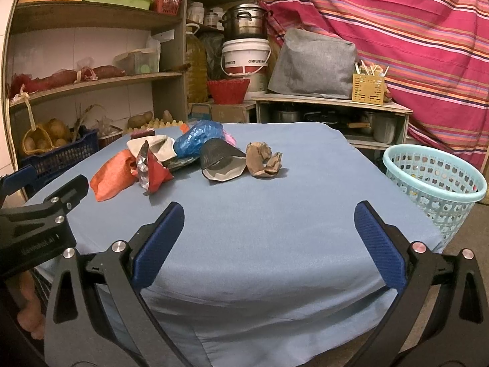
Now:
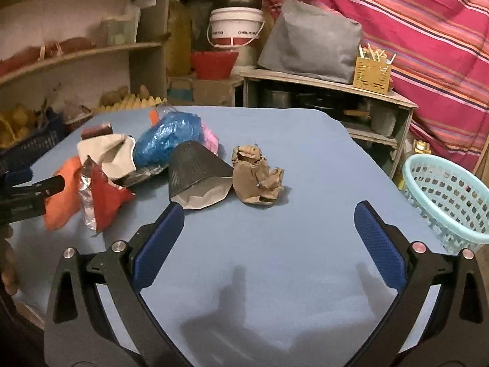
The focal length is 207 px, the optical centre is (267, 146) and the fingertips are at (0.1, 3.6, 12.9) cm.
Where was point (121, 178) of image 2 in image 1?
[166, 161]
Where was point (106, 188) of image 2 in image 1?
[156, 165]
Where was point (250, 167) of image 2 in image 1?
[257, 147]
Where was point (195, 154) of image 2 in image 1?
[219, 145]
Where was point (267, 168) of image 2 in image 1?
[269, 150]
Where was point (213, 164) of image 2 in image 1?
[232, 151]
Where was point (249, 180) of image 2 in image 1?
[256, 157]
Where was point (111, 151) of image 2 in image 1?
[156, 146]
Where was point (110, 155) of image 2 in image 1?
[155, 148]
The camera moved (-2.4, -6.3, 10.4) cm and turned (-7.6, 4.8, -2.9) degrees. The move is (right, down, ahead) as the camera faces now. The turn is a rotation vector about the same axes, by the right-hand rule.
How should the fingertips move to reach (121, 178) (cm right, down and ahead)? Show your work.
Same point in image 1: (166, 161)
Lens distortion: too large to triangulate
Depth ≈ 19.9 cm
Right of the camera ≈ -17.4 cm
Down from the camera ≈ 3.9 cm
From the fingertips = (right, down, depth) - fingertips = (-17.4, 3.9, 19.9) - (0.1, 3.6, 12.9) = (-17.5, 0.3, 7.0) cm
Would the fingertips close on that exact spot? no
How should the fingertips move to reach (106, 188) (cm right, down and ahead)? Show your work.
Same point in image 1: (156, 165)
Lens distortion: too large to triangulate
Depth ≈ 17.2 cm
Right of the camera ≈ -17.6 cm
Down from the camera ≈ 4.6 cm
From the fingertips = (right, down, depth) - fingertips = (-17.6, 4.6, 17.2) - (0.1, 3.6, 12.9) = (-17.7, 1.0, 4.3) cm
Would the fingertips close on that exact spot? no
